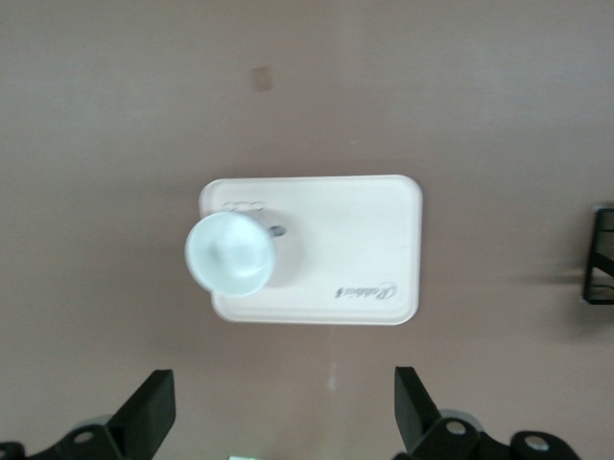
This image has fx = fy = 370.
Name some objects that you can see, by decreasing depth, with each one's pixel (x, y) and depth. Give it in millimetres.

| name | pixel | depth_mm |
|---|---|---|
| white cup | [231, 253] | 538 |
| white plastic tray | [348, 253] | 532 |

